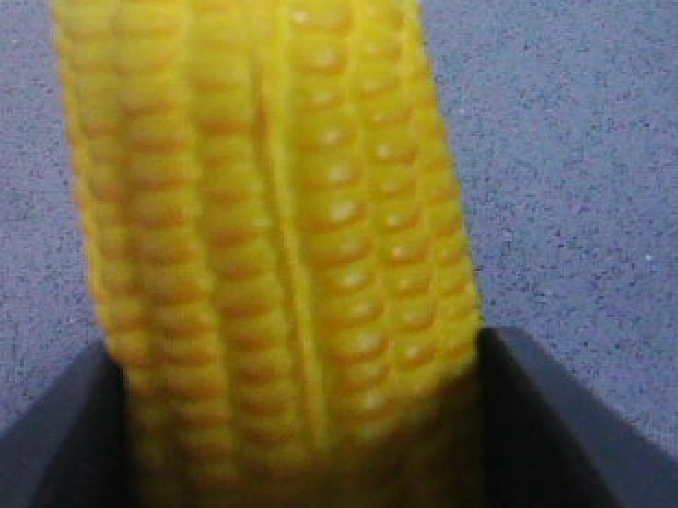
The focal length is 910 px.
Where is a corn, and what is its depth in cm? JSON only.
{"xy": [269, 194], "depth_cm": 9.0}
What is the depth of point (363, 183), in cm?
9.3
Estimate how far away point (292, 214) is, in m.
0.091
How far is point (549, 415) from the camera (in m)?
0.087
